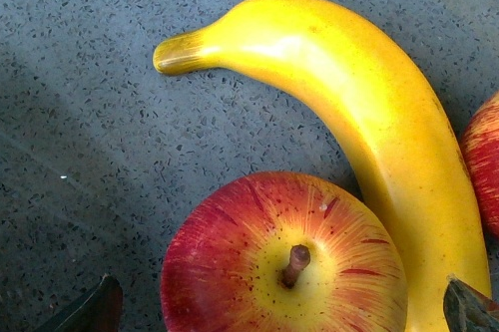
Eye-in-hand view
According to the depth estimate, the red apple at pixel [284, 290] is 11 cm from the camera.
